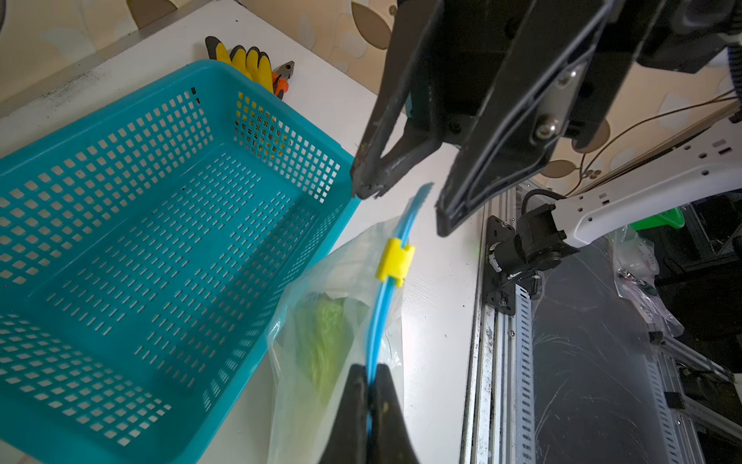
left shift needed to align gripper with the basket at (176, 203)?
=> yep
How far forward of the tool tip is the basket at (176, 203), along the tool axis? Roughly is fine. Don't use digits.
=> ten inches
